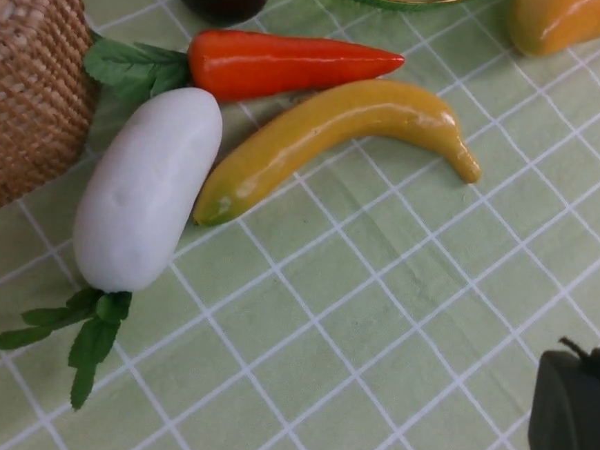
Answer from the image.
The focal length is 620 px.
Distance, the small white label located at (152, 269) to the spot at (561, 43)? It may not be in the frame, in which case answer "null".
null

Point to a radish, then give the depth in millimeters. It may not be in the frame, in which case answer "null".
(146, 189), 318 millimetres

